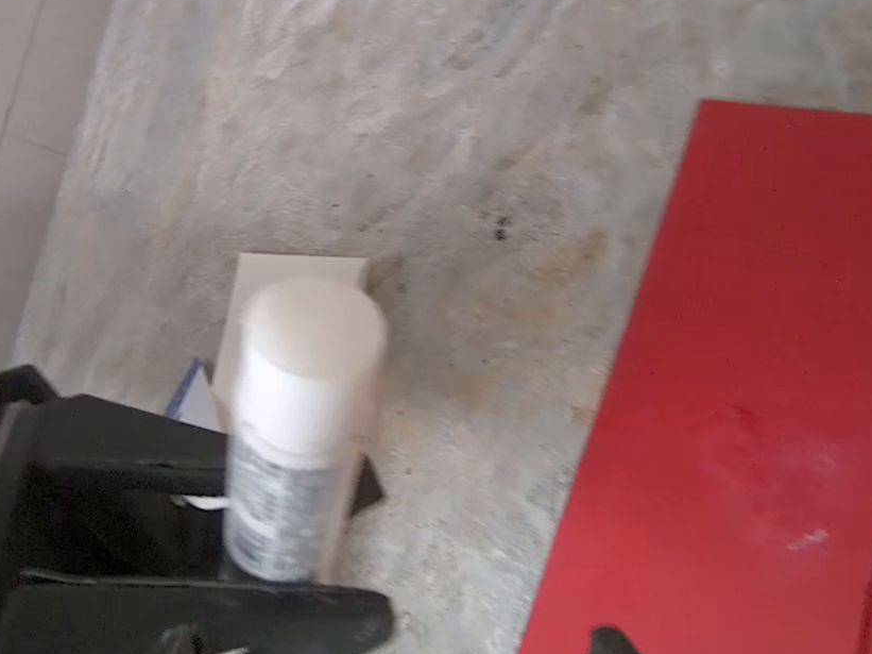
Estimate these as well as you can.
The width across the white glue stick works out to 2.3 centimeters.
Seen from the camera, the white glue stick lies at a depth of 11.5 centimeters.
